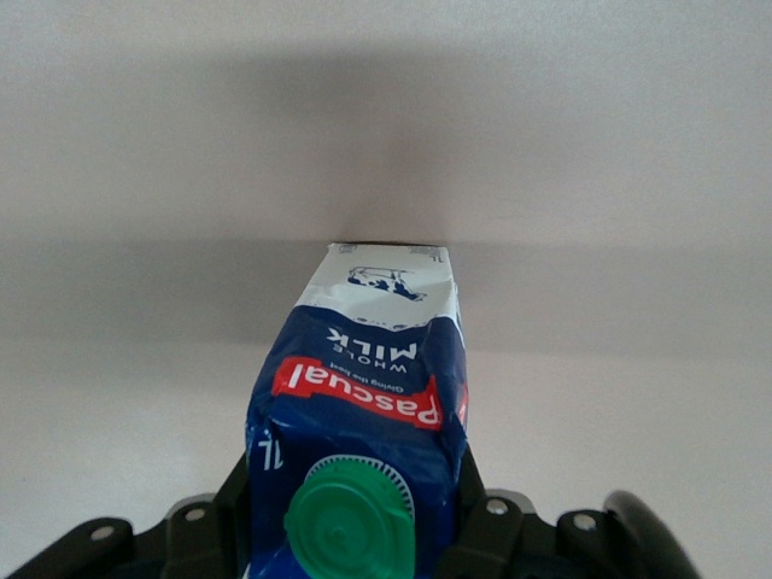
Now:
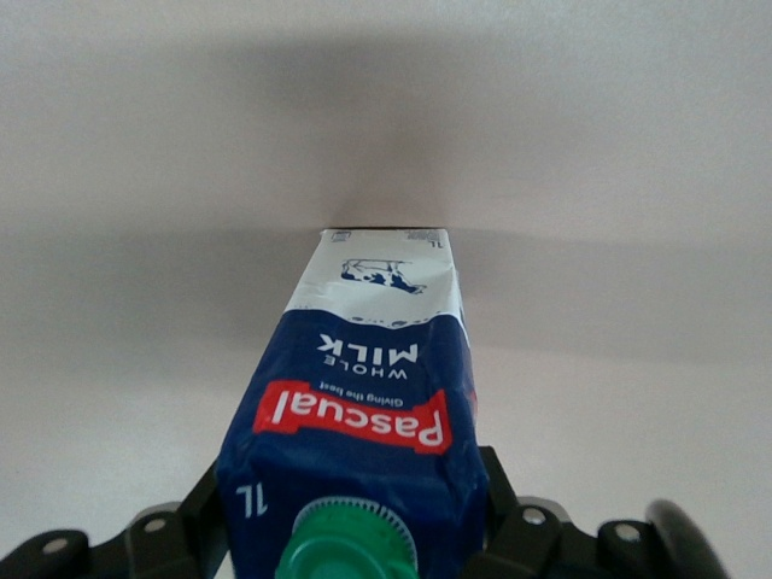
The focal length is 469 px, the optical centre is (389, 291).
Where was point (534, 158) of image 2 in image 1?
[532, 171]
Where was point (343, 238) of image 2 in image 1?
[349, 250]
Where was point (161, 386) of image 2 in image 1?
[167, 394]
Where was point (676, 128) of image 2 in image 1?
[668, 142]
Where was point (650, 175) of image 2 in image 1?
[644, 187]
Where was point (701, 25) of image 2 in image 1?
[689, 45]
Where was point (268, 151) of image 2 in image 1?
[274, 165]
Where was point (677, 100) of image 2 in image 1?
[668, 116]
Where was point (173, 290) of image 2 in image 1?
[180, 300]
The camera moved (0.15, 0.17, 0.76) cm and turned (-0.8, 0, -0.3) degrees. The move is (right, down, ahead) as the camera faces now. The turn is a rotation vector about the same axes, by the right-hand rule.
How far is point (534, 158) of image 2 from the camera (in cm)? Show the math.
Match in image 1: (532, 171)
Lens distortion: small
Corrected for the turn = (532, 171) rotated by (0.8, 0, 0.3) degrees = (533, 165)
Parallax in y = 165 - 158 = 7 px, too small to triangulate
Estimated depth ≈ 24.7 cm
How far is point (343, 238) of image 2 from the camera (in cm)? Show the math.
Match in image 1: (349, 250)
Lens distortion: small
Corrected for the turn = (349, 250) rotated by (0.8, 0, 0.3) degrees = (349, 243)
Parallax in x = 349 - 343 = 6 px, too small to triangulate
Estimated depth ≈ 26.0 cm
